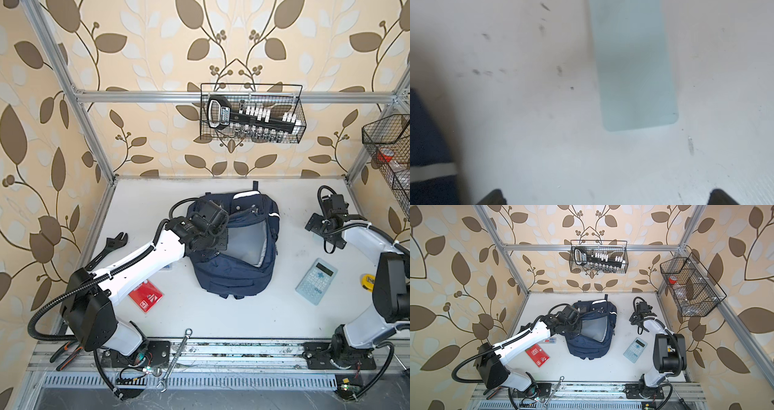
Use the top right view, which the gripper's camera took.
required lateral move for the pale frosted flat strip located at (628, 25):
Right.
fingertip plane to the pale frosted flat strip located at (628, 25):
0.15 m.
